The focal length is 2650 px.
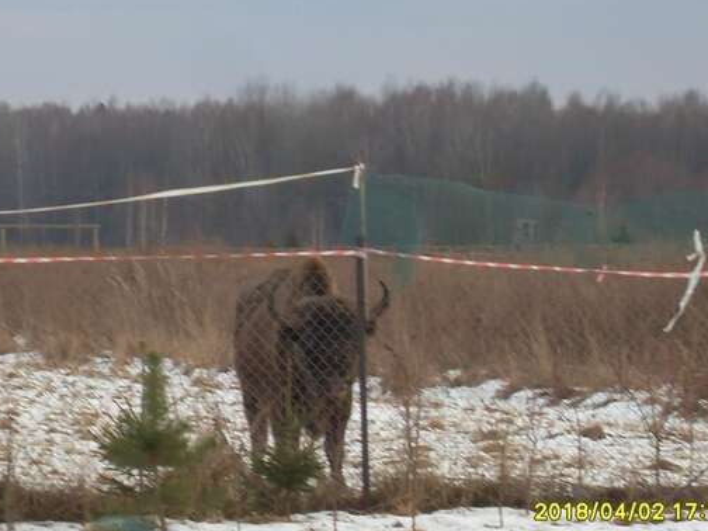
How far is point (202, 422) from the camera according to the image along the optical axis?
2060 centimetres

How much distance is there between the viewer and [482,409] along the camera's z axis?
2712 centimetres

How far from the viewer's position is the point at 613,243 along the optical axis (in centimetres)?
2667

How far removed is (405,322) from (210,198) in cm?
2511

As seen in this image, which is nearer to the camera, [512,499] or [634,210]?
[512,499]

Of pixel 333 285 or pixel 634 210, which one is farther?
pixel 634 210

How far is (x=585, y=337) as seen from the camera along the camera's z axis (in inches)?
1111

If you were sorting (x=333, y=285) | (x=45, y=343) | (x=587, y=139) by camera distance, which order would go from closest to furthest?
(x=333, y=285), (x=45, y=343), (x=587, y=139)

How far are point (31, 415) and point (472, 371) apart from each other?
654 centimetres

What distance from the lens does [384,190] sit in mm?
28449

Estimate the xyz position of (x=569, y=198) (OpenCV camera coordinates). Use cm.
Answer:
(277, -86, 3411)

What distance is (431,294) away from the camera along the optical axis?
2957cm

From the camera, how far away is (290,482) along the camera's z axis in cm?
1676

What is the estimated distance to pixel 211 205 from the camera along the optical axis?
51600mm

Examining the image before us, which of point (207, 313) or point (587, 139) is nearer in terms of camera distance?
point (207, 313)

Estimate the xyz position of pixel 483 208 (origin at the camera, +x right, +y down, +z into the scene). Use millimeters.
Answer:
(1341, -587, 27395)

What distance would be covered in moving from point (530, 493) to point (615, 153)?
5077 centimetres

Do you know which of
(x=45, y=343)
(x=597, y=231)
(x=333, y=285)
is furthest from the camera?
(x=45, y=343)

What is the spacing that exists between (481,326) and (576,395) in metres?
2.28

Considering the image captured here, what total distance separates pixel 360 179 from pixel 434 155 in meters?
60.6

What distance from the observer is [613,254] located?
26423 mm

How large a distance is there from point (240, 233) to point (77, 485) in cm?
2867

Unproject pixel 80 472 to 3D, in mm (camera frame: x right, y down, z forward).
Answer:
(-1773, 1345, 17221)
